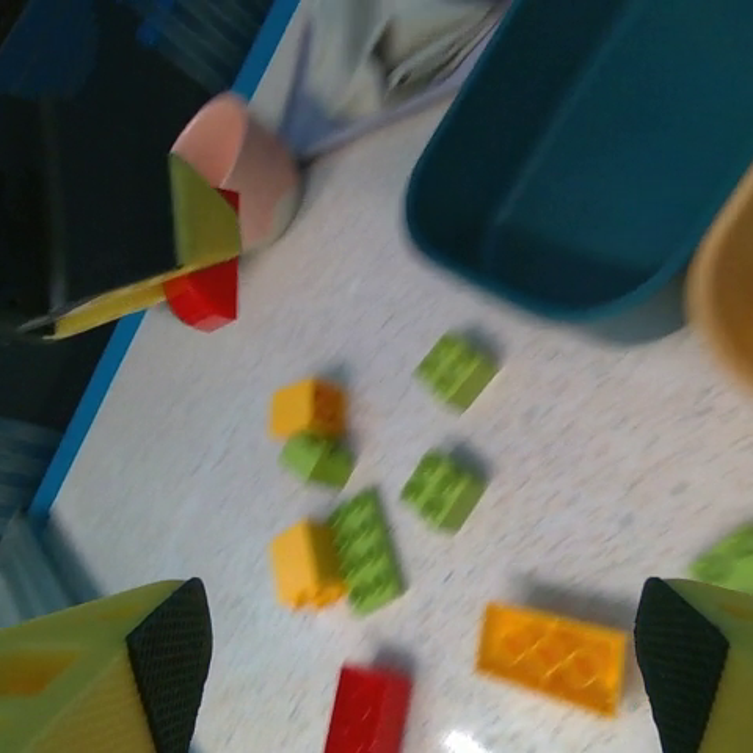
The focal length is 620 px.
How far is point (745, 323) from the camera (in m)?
0.245
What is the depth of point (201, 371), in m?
0.521
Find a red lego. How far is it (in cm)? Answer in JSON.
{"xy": [367, 711], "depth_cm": 29.6}
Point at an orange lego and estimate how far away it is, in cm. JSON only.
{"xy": [552, 650], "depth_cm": 25.5}
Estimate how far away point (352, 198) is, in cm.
46.6
